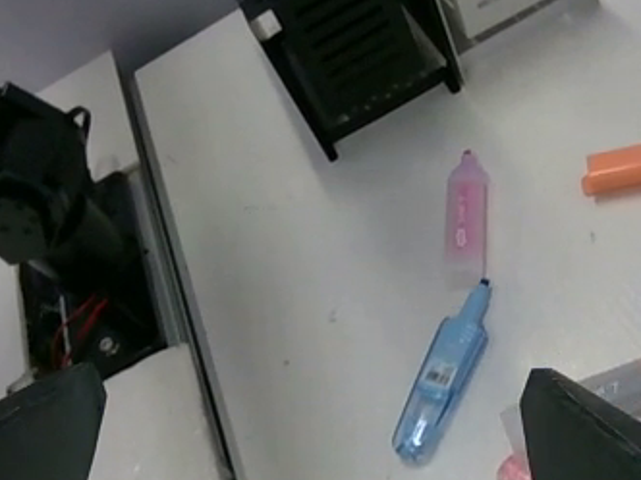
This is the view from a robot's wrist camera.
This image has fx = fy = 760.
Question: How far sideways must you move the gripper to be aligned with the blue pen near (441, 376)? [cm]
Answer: 6.0 right

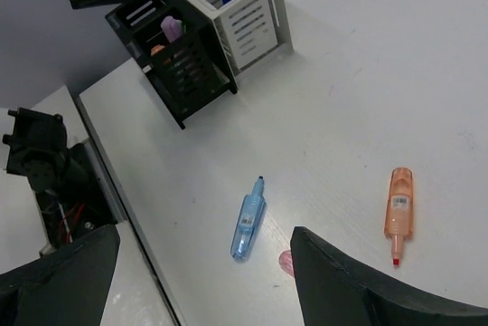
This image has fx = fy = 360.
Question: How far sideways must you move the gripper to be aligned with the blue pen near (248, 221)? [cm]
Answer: 4.3 right

